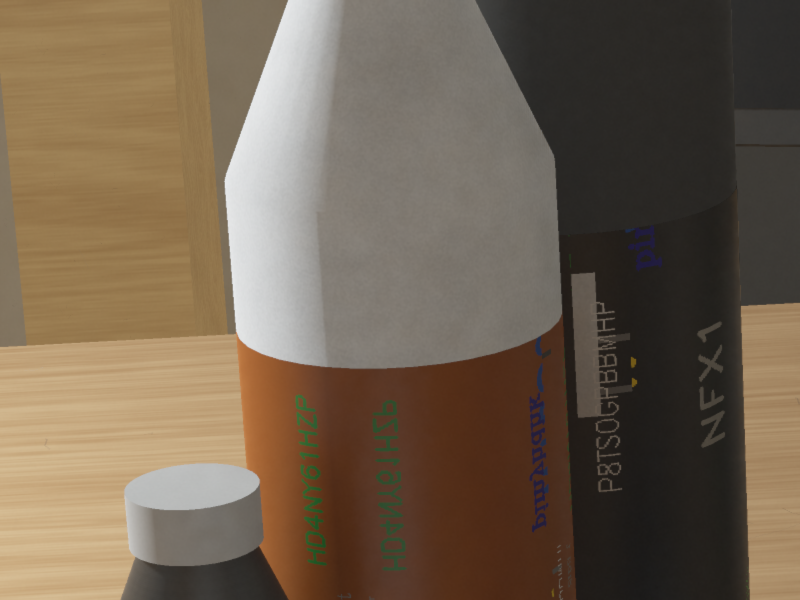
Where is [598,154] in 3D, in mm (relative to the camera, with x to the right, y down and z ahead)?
(49, -36, 786)

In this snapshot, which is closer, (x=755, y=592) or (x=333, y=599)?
(x=333, y=599)

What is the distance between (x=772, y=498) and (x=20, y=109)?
1.794m

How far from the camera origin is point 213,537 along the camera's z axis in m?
0.699

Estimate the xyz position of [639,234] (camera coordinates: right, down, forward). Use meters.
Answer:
(0.059, -0.016, 0.795)

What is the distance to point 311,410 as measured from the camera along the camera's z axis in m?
0.722

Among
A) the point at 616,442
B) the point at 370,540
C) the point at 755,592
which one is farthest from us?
the point at 755,592

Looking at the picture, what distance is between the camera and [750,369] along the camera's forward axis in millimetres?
1179

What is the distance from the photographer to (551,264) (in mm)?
733

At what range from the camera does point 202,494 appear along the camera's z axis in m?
0.705

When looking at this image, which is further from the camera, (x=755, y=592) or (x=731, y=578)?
(x=755, y=592)

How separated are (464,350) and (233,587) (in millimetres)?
73

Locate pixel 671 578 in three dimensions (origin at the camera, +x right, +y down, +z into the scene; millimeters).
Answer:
(69, 71, 823)

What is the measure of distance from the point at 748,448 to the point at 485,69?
0.405 metres

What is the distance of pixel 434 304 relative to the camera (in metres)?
0.710

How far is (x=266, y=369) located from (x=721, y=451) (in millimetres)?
151

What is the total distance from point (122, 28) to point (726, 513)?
1.964 meters

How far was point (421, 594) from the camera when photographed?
729mm

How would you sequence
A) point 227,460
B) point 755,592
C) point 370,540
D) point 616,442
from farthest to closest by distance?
point 227,460 > point 755,592 > point 616,442 > point 370,540

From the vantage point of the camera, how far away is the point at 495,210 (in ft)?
2.334

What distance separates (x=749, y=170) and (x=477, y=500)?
1.313m

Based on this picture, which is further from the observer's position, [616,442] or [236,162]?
[616,442]

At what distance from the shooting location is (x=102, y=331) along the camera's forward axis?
2.827 metres
